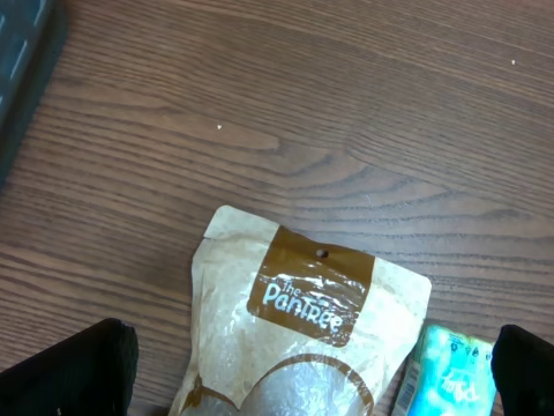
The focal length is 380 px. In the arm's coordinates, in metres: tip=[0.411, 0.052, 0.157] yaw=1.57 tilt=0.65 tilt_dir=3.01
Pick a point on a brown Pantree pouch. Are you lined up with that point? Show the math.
Brown Pantree pouch: pixel (308, 310)
Going straight down, the gripper lands at: (286, 305)
Error right in the image ~ 0.013 m
Error up in the image ~ -0.003 m
Image right, in the arm's axes = (cos(yaw), sin(yaw)) = (cos(1.57), sin(1.57)) = (0.001, 1.000)
Image up, in the arm's axes = (-sin(yaw), cos(yaw)) = (-1.000, 0.001)
Move = error right * image right + error up * image up = 0.013 * (0.001, 1.000) + (-0.003) * (-1.000, 0.001) = (0.003, 0.013) m
Goal = tip + move = (0.411, 0.052) + (0.003, 0.013) = (0.414, 0.065) m
Length of the move = sqrt(0.003**2 + 0.013**2) = 0.013 m
Lined up (within 0.02 m)? 0.013 < 0.02, so yes
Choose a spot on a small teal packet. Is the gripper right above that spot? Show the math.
Small teal packet: pixel (447, 388)
Going straight down, the gripper lands at: (286, 305)
Error right in the image ~ 0.099 m
Error up in the image ~ -0.050 m
Image right, in the arm's axes = (cos(yaw), sin(yaw)) = (cos(1.57), sin(1.57)) = (0.001, 1.000)
Image up, in the arm's axes = (-sin(yaw), cos(yaw)) = (-1.000, 0.001)
Move = error right * image right + error up * image up = 0.099 * (0.001, 1.000) + (-0.050) * (-1.000, 0.001) = (0.050, 0.099) m
Goal = tip + move = (0.411, 0.052) + (0.050, 0.099) = (0.461, 0.151) m
Length of the move = sqrt(0.050**2 + 0.099**2) = 0.111 m
Lined up (within 0.02 m)? 0.111 >= 0.02, so no
